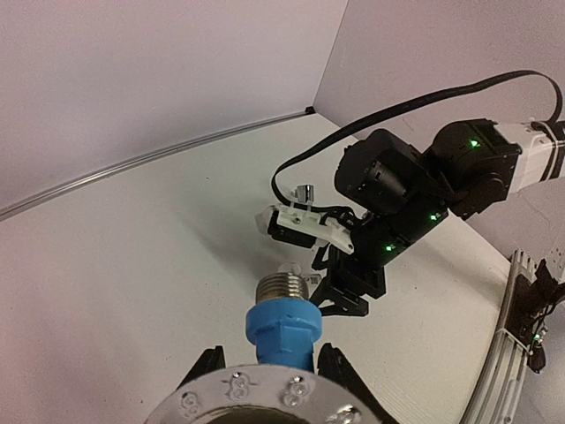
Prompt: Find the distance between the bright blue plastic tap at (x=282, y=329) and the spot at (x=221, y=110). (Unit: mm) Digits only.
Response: 648

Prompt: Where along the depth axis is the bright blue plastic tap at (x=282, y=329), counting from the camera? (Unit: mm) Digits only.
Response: 90

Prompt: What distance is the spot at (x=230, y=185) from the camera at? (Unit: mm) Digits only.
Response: 561

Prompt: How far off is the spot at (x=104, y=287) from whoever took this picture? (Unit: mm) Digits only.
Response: 354

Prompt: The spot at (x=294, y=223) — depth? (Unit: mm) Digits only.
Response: 313

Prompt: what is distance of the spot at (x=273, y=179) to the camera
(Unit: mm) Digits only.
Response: 591

